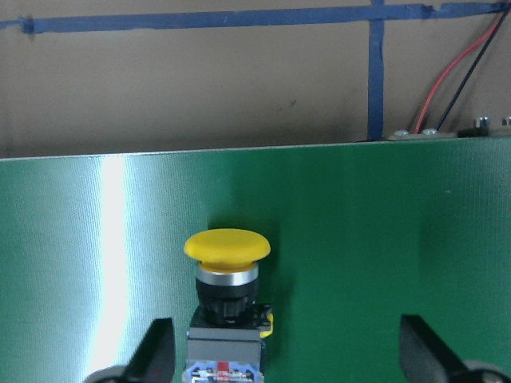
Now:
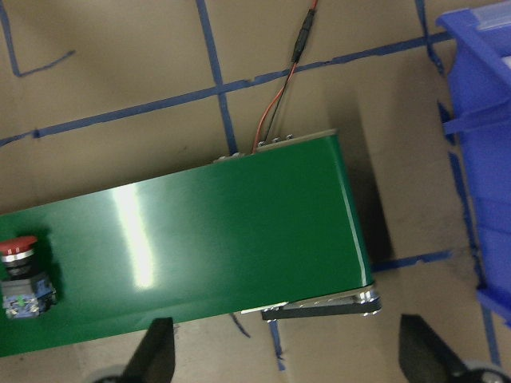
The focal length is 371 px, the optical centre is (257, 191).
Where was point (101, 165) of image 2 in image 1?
[138, 105]
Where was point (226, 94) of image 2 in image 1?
[385, 24]
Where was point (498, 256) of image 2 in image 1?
out of view
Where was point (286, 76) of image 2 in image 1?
[498, 14]
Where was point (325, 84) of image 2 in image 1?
out of view
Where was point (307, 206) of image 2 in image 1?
out of view
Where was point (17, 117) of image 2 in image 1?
out of view
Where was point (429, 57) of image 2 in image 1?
out of view
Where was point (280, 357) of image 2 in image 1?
out of view
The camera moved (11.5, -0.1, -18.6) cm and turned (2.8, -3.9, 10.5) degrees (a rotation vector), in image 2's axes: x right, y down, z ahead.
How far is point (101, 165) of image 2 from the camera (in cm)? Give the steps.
Same point in image 1: (138, 105)
Lens distortion: small
Without the rotation = (138, 105) rotated by (-2.8, 3.9, -10.5) degrees = (155, 145)
Disparity in x = 155 − 101 = 54 px
Pixels from centre = 155 − 257 = -102 px
Depth = (focal length × move right − pixels from centre × move ahead) / disparity = (371 × 11.5 − (-102) × (-18.6)) / 54 = (4266.5 − 1897.2) / 54 = 2369.3 / 54 = 43.9 cm
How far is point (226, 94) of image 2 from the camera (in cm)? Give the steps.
Same point in image 1: (385, 24)
Lens distortion: small
Without the rotation = (385, 24) rotated by (-2.8, 3.9, -10.5) degrees = (379, 19)
Disparity in x = 379 − 226 = 153 px
Pixels from centre = 379 − 257 = 122 px
Depth = (focal length × move right − pixels from centre × move ahead) / disparity = (371 × 11.5 − 122 × (-18.6)) / 153 = (4266.5 − (-2269.2)) / 153 = 6535.7 / 153 = 42.7 cm
